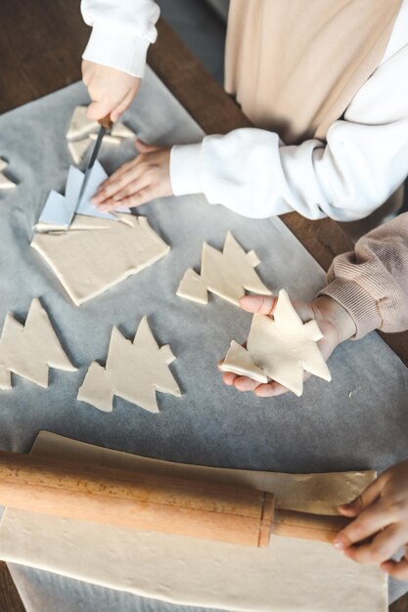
depth of the dough scrap located at (97, 251) = 0.861 meters
